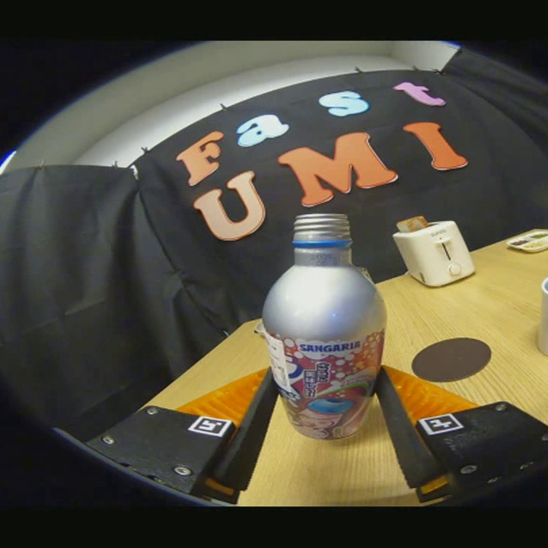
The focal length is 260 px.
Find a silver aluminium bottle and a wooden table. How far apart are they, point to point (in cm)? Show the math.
Silver aluminium bottle: at (324, 320), depth ≈ 10.2 cm
Wooden table: at (511, 304), depth ≈ 26.2 cm
Gap across the image ≈ 25.1 cm
Depth gap = 26.2 - 10.2 = 16.0 cm
Straight-line distance = √(gap across the image² + depth gap²) = √(25.1² + 16.0²) = 29.8 cm
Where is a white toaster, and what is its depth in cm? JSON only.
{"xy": [434, 253], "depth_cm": 44.0}
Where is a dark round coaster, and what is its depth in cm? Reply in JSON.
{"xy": [451, 359], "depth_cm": 22.1}
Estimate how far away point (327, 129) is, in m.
0.684
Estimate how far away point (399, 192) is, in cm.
70.5
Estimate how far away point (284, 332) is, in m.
0.109
